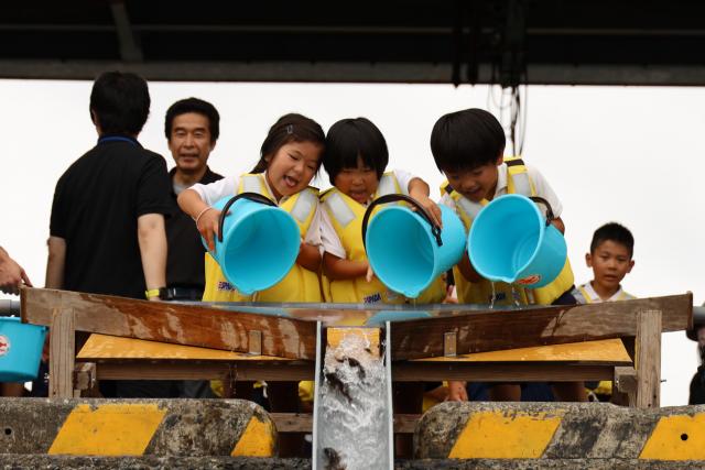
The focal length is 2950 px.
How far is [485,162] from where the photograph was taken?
11.0m

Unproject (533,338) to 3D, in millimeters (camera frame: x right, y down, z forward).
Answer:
(567, 324, 9227)

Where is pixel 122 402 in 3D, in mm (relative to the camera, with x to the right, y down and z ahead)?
(-607, 442, 7794)

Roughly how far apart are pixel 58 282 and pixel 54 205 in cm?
35

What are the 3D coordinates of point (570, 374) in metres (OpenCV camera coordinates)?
(0.68, 0.44, 9.24)

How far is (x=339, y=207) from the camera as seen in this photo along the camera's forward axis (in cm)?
1133

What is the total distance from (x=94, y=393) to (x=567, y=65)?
10.7 metres

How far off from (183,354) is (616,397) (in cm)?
141

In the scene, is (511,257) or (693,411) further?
(511,257)

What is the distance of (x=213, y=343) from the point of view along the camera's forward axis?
9194 millimetres

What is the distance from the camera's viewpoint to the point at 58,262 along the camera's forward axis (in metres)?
11.6

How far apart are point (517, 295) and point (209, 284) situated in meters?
1.25

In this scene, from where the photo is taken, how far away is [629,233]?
50.2 ft

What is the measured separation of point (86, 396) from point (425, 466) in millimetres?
2026

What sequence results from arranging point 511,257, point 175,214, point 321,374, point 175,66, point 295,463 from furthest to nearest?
1. point 175,66
2. point 175,214
3. point 511,257
4. point 321,374
5. point 295,463

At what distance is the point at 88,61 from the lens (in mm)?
19451

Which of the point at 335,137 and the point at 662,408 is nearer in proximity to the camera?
the point at 662,408

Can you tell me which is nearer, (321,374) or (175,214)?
(321,374)

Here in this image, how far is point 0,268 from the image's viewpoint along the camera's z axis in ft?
39.0

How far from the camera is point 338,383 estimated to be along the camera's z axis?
335 inches

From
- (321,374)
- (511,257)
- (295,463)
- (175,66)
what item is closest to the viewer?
(295,463)

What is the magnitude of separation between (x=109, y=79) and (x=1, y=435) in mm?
4187

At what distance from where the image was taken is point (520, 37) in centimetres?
1926
